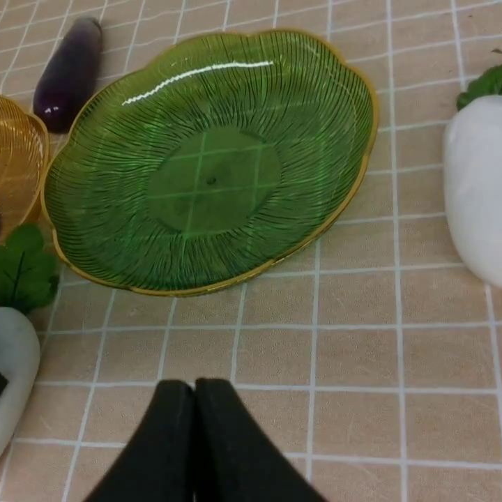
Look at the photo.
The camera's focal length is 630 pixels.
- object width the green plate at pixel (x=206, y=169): 9.7 in
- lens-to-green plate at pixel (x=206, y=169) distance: 19.5 in
